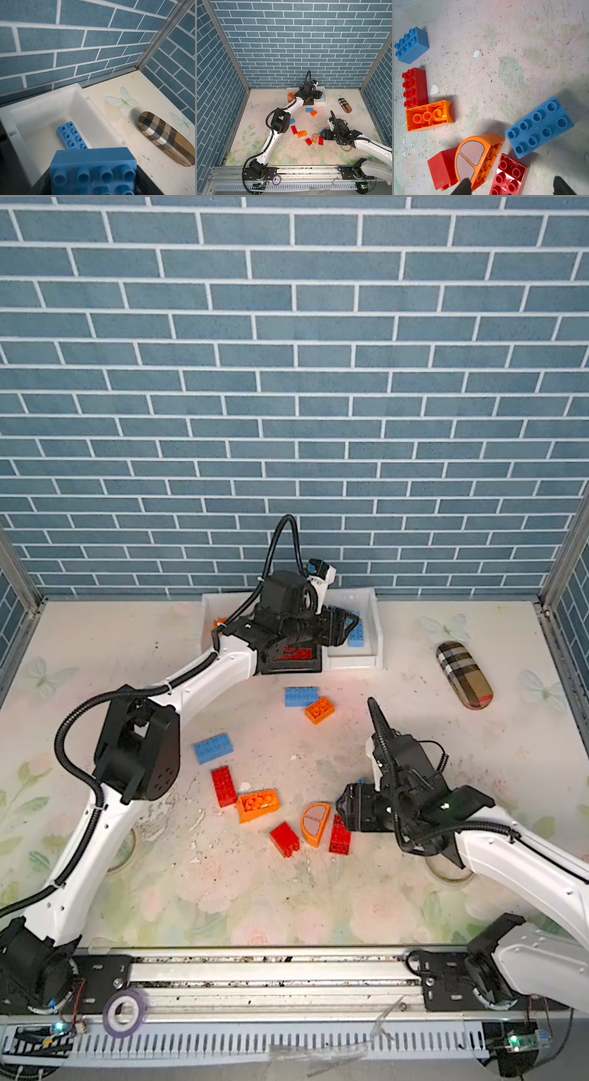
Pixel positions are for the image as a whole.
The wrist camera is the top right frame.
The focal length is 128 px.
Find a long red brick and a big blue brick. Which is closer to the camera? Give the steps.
Long red brick: pixel (415, 88), depth ≈ 21.7 cm
Big blue brick: pixel (538, 125), depth ≈ 12.6 cm
Comparison: 12.6 < 21.7
Closer to the camera: big blue brick
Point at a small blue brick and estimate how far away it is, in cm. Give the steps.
Location: (411, 45)
Opposite edges: (398, 59), (426, 32)
Size in pixels = √((426 - 398)² + (59 - 32)²) = 39 px
Actual size ≈ 7.2 cm
Distance from the camera = focal length · actual size / size in pixels = 128 · 7.2 / 39 = 23.6 cm
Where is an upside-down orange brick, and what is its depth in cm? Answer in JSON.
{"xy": [429, 116], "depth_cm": 19.6}
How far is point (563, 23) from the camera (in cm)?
13.9
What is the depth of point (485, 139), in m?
0.141
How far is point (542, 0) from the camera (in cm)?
15.0
